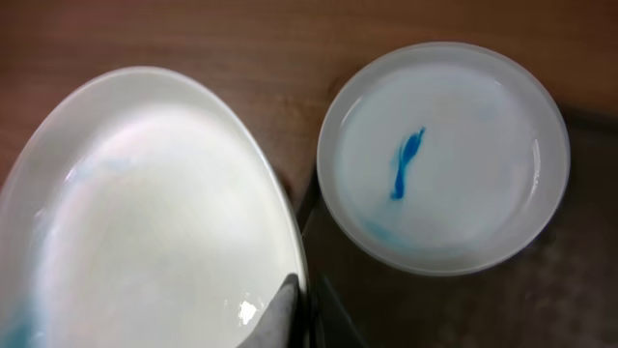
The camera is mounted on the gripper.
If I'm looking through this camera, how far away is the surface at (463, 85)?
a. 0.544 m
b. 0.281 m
b
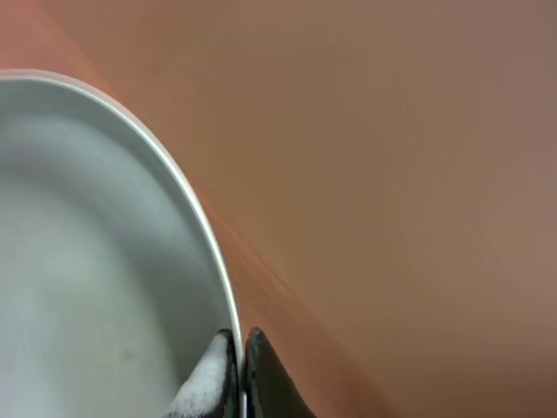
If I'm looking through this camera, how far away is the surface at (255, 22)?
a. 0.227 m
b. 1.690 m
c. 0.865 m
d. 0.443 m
d
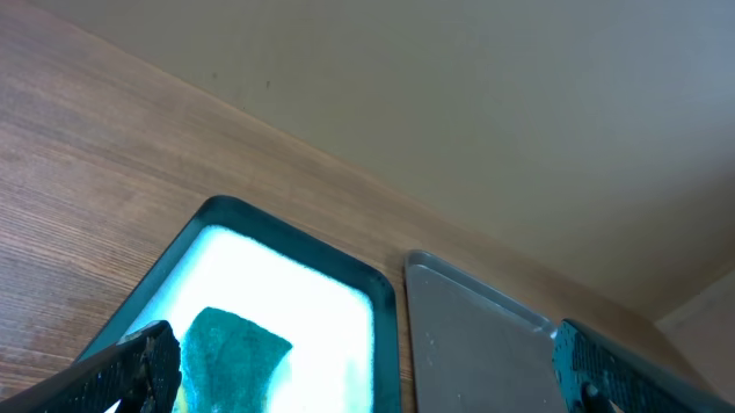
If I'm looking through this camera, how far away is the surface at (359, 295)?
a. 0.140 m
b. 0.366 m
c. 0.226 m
b
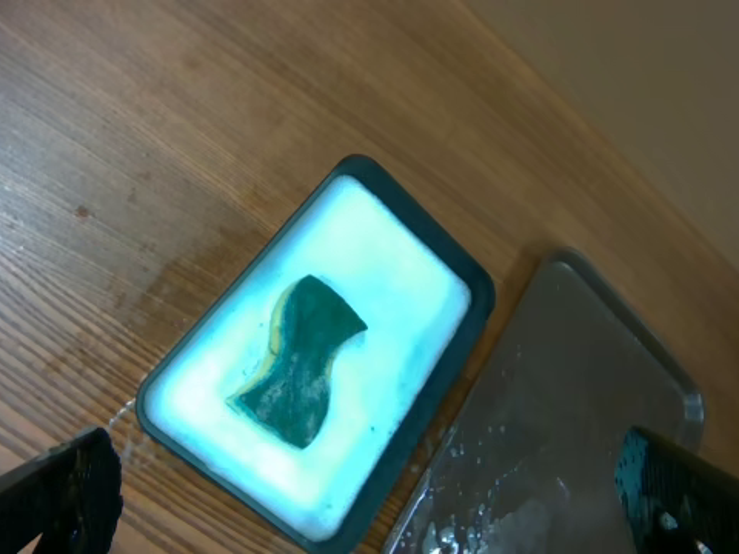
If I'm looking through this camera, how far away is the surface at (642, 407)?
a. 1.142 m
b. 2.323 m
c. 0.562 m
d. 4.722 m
c
